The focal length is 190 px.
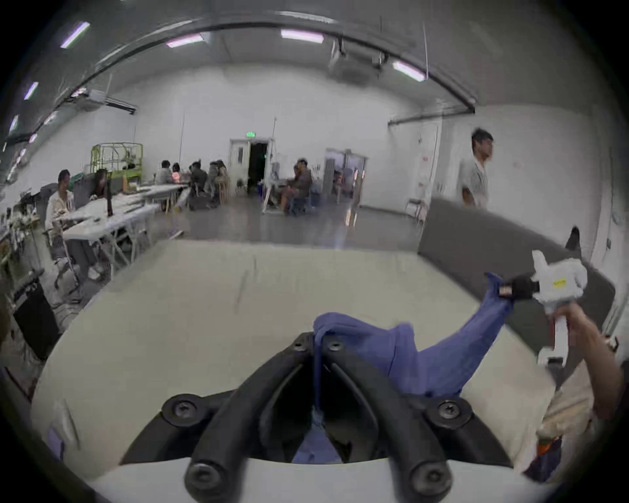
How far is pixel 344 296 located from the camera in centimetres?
84.3

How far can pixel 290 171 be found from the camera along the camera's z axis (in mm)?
6276

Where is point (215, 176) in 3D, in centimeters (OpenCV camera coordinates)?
(-232.4, -177.9, 373.1)

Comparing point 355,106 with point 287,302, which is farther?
point 355,106

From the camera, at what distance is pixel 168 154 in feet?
16.007

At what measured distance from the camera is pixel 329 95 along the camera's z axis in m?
5.317

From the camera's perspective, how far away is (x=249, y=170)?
5965mm

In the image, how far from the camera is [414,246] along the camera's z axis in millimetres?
4022

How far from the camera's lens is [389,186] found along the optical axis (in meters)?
7.155

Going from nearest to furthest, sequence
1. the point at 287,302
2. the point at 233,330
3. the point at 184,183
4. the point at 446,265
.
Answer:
the point at 233,330, the point at 287,302, the point at 446,265, the point at 184,183

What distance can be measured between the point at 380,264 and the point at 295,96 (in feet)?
22.835

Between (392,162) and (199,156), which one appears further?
(392,162)

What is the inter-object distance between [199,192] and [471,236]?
15.821 feet

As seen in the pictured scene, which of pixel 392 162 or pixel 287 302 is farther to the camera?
pixel 392 162

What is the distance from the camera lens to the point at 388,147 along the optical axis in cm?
651.1

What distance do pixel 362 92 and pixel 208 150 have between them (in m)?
6.213

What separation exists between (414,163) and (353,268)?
26.759 feet

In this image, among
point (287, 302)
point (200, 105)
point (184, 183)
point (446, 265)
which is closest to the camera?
point (287, 302)

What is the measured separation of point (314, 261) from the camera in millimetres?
1146

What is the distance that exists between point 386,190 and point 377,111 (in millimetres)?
3384

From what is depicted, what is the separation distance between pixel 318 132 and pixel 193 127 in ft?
15.116

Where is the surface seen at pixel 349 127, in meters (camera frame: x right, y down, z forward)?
(1.290, -4.691, 5.970)

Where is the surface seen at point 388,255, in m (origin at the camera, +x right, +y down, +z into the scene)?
(0.598, 0.027, 1.446)
